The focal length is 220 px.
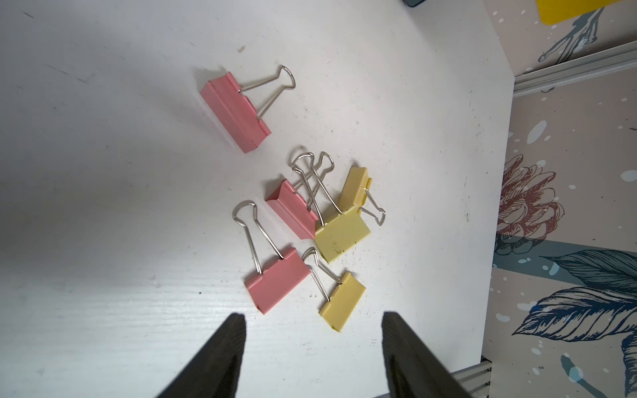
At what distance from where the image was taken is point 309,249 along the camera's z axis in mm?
222

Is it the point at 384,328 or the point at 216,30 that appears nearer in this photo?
the point at 384,328

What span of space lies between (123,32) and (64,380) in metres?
0.193

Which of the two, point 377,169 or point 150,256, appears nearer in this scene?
point 150,256

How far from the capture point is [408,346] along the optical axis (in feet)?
0.239

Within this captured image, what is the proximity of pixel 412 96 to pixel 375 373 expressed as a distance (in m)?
0.360

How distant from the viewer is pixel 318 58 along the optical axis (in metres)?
0.223

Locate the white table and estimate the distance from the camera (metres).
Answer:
(104, 173), 0.133 metres

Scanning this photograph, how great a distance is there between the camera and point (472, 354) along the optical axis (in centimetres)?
48.8

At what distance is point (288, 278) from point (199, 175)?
106mm

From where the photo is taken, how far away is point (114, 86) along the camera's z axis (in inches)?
5.30

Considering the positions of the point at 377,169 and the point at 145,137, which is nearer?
the point at 145,137

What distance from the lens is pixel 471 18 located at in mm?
444

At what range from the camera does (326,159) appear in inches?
9.17

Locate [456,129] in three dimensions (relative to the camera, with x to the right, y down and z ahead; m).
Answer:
(0.261, -0.113, 0.412)

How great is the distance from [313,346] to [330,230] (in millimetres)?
115

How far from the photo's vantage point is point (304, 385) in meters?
0.222

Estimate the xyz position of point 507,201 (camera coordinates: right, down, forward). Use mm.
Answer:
(539, 17, 624)
